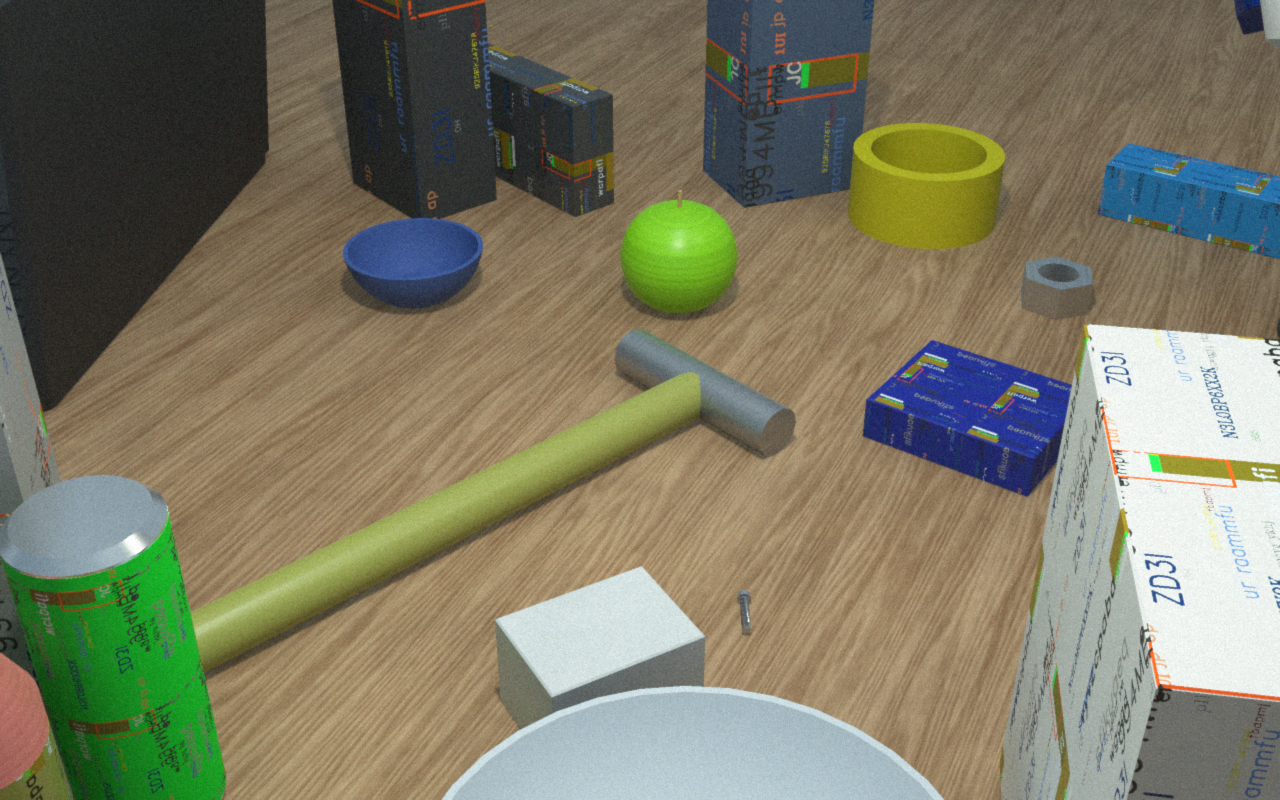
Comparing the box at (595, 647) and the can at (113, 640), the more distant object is the box.
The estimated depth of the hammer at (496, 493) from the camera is 0.67 m.
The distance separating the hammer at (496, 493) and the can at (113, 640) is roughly 0.23 m.
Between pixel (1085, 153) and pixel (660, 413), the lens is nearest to pixel (660, 413).
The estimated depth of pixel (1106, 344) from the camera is 0.44 m.
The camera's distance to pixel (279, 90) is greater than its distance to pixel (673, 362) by 0.42 m.
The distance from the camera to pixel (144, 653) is 0.47 m.
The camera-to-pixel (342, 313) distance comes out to 0.86 m.
